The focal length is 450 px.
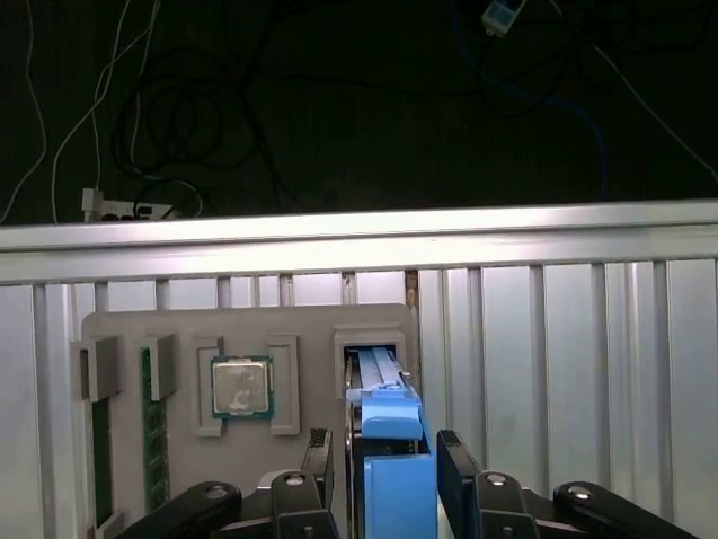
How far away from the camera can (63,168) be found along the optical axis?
112.4 centimetres

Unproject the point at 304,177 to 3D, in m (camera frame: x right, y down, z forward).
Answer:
(-0.134, -0.227, 1.105)

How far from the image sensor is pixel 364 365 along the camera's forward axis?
202 millimetres

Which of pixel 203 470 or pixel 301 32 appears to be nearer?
pixel 203 470

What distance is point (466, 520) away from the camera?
0.11 metres

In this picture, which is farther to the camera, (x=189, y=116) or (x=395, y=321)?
(x=189, y=116)

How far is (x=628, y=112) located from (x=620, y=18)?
0.23 metres

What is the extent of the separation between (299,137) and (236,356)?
92.6 centimetres

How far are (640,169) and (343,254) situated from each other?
1.11m

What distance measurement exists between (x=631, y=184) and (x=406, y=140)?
573mm

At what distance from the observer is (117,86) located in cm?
112.2

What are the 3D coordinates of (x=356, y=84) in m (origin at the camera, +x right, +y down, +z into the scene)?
(-0.006, -0.457, 1.102)

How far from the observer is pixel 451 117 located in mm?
1100

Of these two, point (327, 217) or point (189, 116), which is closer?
point (327, 217)

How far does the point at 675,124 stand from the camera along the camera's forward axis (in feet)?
3.61

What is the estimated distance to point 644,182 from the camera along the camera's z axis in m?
1.10

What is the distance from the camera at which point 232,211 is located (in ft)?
3.64
